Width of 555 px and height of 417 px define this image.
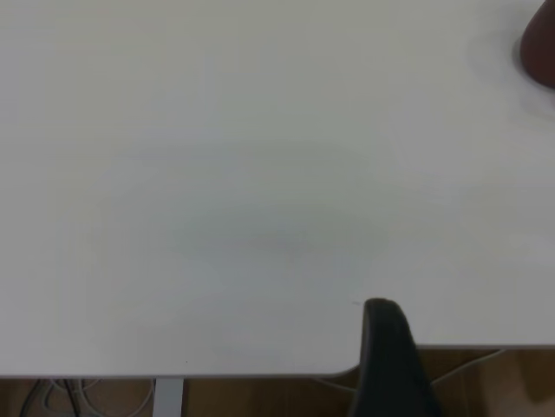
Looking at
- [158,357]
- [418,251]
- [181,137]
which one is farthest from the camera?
[181,137]

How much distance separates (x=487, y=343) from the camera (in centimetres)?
46.8

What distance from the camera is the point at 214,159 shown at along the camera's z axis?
545 mm

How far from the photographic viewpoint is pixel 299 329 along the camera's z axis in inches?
18.51

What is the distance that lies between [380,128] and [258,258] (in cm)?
19.6

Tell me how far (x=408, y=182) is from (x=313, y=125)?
11.7cm

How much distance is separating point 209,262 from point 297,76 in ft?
0.784

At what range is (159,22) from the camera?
24.57 inches

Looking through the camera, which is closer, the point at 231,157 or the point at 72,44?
the point at 231,157

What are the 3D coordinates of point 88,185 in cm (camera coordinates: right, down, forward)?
(-19.2, -2.9, 52.8)

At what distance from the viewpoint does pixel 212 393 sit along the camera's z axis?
4.072ft

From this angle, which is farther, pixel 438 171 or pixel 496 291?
pixel 438 171

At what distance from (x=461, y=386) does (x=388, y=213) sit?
959 mm

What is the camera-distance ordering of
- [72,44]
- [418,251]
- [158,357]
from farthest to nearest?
[72,44] → [418,251] → [158,357]

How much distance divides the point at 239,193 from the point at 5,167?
235 millimetres

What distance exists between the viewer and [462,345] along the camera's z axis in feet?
1.528

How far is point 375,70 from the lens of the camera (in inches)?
23.65

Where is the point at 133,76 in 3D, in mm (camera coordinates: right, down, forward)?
(-164, -152, 588)

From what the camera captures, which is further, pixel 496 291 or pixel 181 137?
pixel 181 137

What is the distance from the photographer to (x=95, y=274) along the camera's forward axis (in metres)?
0.488

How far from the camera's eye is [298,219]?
0.518 metres

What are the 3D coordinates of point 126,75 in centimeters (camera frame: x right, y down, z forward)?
(-17.3, -15.4, 58.9)

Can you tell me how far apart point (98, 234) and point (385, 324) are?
441 mm
